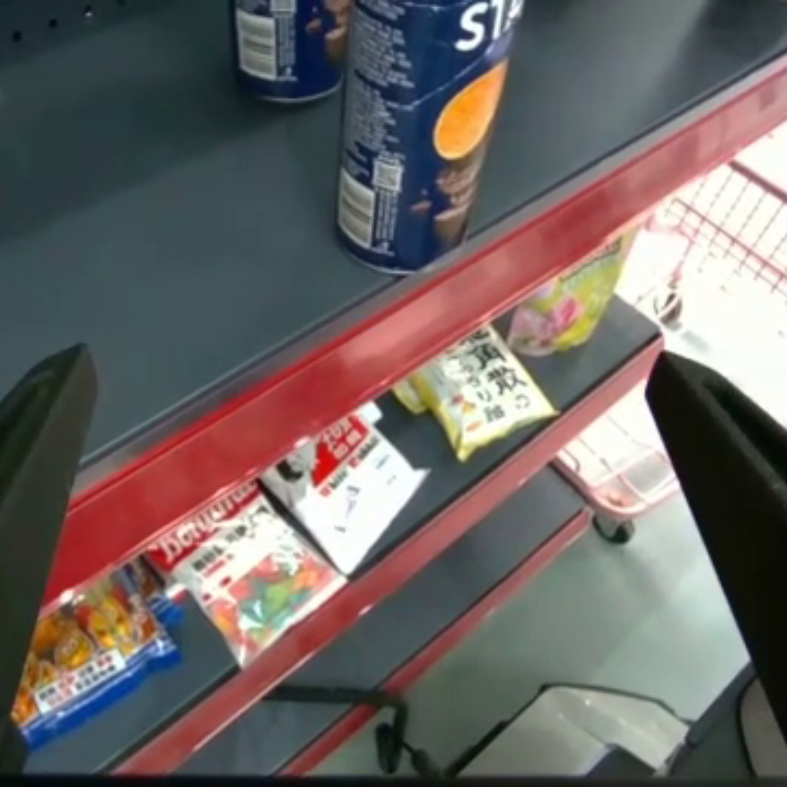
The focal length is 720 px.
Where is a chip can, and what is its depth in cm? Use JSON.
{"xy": [427, 51], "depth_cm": 27.1}
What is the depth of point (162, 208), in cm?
36.9
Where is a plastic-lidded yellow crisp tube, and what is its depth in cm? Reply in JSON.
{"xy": [482, 394], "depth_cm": 78.7}
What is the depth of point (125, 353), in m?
0.313
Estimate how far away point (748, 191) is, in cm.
74.7
